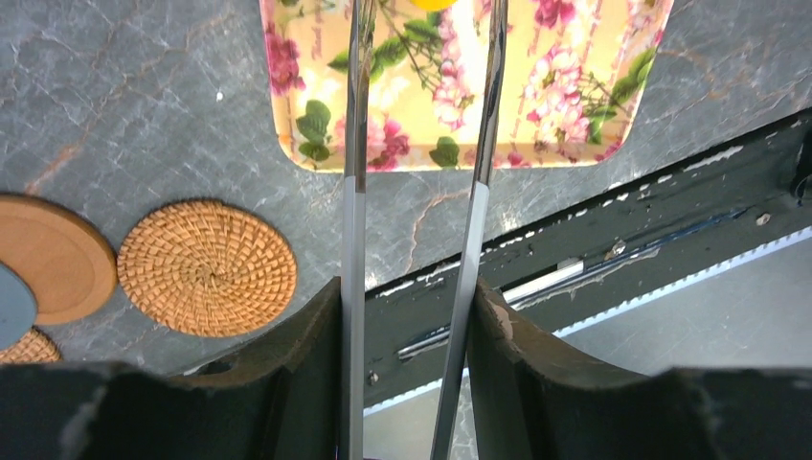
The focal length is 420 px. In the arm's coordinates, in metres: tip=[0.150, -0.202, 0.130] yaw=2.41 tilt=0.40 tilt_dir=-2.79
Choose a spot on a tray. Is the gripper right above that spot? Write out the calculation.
Tray: at (582, 42)
Going straight down, the gripper lands at: (372, 172)
Error right in the image ≈ 0.125 m
Error up in the image ≈ 0.065 m
Image right, in the arm's axes = (cos(yaw), sin(yaw)) = (cos(2.41), sin(2.41)) = (-0.744, 0.668)
Image up, in the arm's axes = (-sin(yaw), cos(yaw)) = (-0.668, -0.744)
Move = error right × image right + error up × image up = 0.125 × (-0.744, 0.668) + 0.065 × (-0.668, -0.744) = (-0.136, 0.035) m
Goal = tip + move = (0.150, -0.202) + (-0.136, 0.035) = (0.014, -0.167) m
Distance to move = √((-0.136)² + 0.035²) = 0.140 m
Lined up (within 0.02 m)? 0.140 ≥ 0.02, so no
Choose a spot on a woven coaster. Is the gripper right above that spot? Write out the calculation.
Woven coaster: at (207, 263)
Going straight down, the gripper lands at: (372, 172)
Error right in the image ≈ -0.107 m
Error up in the image ≈ -0.057 m
Image right, in the arm's axes = (cos(yaw), sin(yaw)) = (cos(2.41), sin(2.41)) = (-0.744, 0.668)
Image up, in the arm's axes = (-sin(yaw), cos(yaw)) = (-0.668, -0.744)
Move = error right × image right + error up × image up = -0.107 × (-0.744, 0.668) + (-0.057) × (-0.668, -0.744) = (0.118, -0.029) m
Goal = tip + move = (0.150, -0.202) + (0.118, -0.029) = (0.268, -0.231) m
Distance to move = √(0.118² + (-0.029)²) = 0.122 m
Lined up (within 0.02 m)? 0.122 ≥ 0.02, so no
